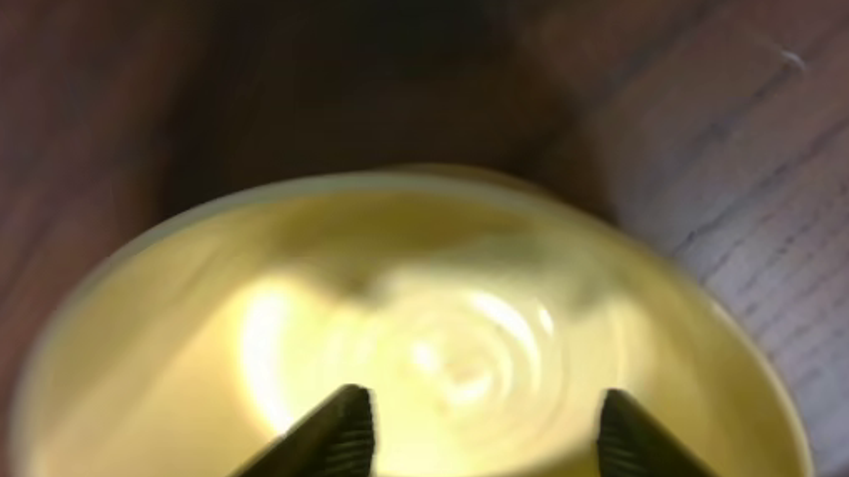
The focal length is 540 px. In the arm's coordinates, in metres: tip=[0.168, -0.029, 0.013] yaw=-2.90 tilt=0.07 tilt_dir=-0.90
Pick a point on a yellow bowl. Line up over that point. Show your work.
Yellow bowl: pixel (414, 284)
Spot straight below the gripper: (482, 348)
Gap right in the picture ≈ -0.014 m
Gap up in the picture ≈ 0.016 m
Picture right, in the arm's axes = (cos(yaw), sin(yaw)) = (cos(-2.90), sin(-2.90)) = (-0.971, -0.239)
Picture up, in the arm's axes = (-sin(yaw), cos(yaw)) = (0.239, -0.971)
Move = gap right × picture right + gap up × picture up = -0.014 × (-0.971, -0.239) + 0.016 × (0.239, -0.971) = (0.017, -0.012) m
Goal = tip + move = (0.168, -0.029) + (0.017, -0.012) = (0.185, -0.041) m
Length of the move = √(0.017² + (-0.012)²) = 0.021 m
Already lined up (within 0.02 m)? 0.021 ≥ 0.02, so no
